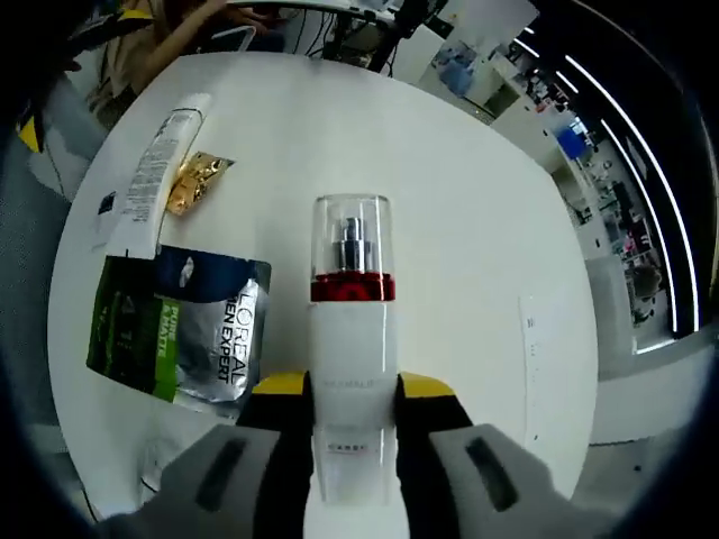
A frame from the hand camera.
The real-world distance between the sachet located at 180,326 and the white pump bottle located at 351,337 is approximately 12.6 cm.
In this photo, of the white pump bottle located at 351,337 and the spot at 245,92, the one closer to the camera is the white pump bottle located at 351,337.
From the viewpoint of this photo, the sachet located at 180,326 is 12.8 cm away.
